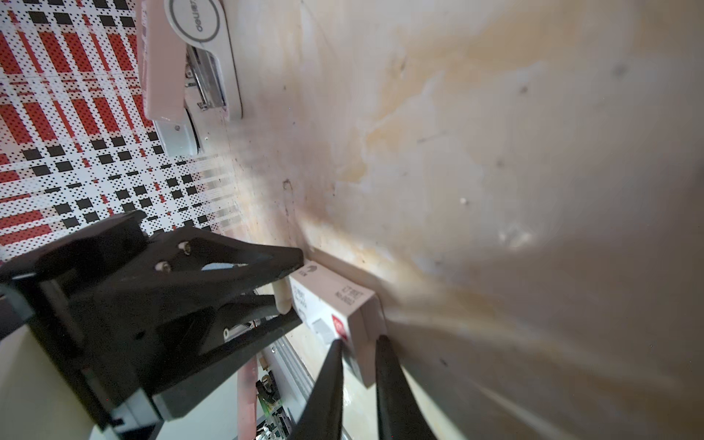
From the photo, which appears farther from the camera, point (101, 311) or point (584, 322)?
point (101, 311)

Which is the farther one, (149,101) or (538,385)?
(149,101)

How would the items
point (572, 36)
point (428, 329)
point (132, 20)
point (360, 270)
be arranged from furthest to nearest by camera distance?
1. point (132, 20)
2. point (360, 270)
3. point (428, 329)
4. point (572, 36)

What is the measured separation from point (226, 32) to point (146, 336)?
148 millimetres

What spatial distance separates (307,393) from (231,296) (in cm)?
24.4

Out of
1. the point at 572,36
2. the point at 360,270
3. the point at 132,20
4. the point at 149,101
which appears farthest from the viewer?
the point at 132,20

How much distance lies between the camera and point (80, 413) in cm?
10.6

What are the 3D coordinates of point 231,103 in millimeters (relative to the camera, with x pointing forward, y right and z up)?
(150, -76, 64)

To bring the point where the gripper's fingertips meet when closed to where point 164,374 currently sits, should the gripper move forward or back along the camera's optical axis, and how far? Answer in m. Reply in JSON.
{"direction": "forward", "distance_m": 0.024}

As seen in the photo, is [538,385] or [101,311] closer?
[538,385]

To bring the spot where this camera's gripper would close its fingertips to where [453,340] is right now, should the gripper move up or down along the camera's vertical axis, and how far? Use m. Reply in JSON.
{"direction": "up", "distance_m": 0.019}

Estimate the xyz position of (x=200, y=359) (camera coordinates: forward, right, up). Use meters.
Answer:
(0.123, -0.078, -0.068)

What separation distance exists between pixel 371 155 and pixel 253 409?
865 mm

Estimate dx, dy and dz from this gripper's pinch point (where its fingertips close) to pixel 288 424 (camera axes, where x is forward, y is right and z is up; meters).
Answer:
(0.641, -0.203, -0.536)

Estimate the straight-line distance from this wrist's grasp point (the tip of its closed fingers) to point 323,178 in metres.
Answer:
0.065

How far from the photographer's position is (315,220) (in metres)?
0.116

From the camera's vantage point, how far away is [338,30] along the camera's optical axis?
6.5 centimetres

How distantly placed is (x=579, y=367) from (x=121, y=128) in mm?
825

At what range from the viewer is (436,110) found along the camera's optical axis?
0.050 m

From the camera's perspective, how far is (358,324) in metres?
0.086

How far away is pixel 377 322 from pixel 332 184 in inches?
2.00

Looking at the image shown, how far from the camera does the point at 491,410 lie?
0.062 m

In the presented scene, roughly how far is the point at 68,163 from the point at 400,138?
803 millimetres

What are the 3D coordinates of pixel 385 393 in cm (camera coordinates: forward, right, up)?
(6.7, 0.8, -4.5)

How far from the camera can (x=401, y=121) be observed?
0.058m

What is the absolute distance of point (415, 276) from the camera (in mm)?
70

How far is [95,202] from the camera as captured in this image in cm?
57.0
